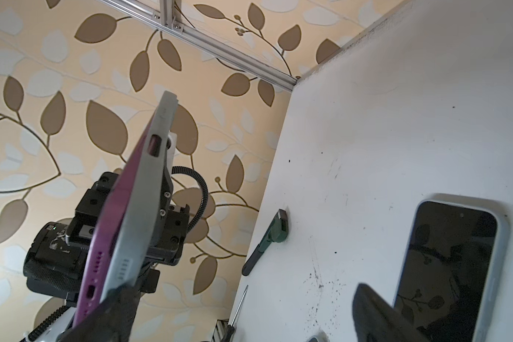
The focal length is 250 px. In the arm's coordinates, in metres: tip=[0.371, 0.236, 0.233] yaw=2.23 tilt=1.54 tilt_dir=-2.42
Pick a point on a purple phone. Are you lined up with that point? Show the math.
Purple phone: at (108, 233)
Where the gripper would land, going straight down: (239, 299)
Gap right in the image ≈ 0.003 m
Gap up in the image ≈ 0.006 m
Image right, in the arm's axes = (cos(yaw), sin(yaw)) = (cos(2.23), sin(2.23)) = (-0.612, 0.790)
Image up, in the arm's axes = (-sin(yaw), cos(yaw)) = (-0.790, -0.612)
Move = gap right × image right + gap up × image up = 0.003 × (-0.612, 0.790) + 0.006 × (-0.790, -0.612) = (-0.007, -0.001) m
Target = tip + move = (0.371, 0.236) + (-0.007, -0.001) = (0.364, 0.235) m
Length of the move = √((-0.007)² + (-0.001)²) = 0.007 m
Lined up (within 0.02 m)? 0.007 < 0.02, so yes
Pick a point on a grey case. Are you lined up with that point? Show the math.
Grey case: at (143, 187)
Where the gripper would land, going straight down: (239, 299)
Gap right in the image ≈ 0.014 m (measured in the arm's xy plane; from this camera angle, the point appears left of the landing spot)
Gap up in the image ≈ 0.022 m
Image right, in the arm's axes = (cos(yaw), sin(yaw)) = (cos(2.23), sin(2.23)) = (-0.612, 0.790)
Image up, in the arm's axes = (-sin(yaw), cos(yaw)) = (-0.790, -0.612)
Move = gap right × image right + gap up × image up = 0.014 × (-0.612, 0.790) + 0.022 × (-0.790, -0.612) = (-0.026, -0.002) m
Target = tip + move = (0.371, 0.236) + (-0.026, -0.002) = (0.345, 0.234) m
Length of the move = √((-0.026)² + (-0.002)²) = 0.026 m
Lined up (within 0.02 m)? 0.026 ≥ 0.02, so no
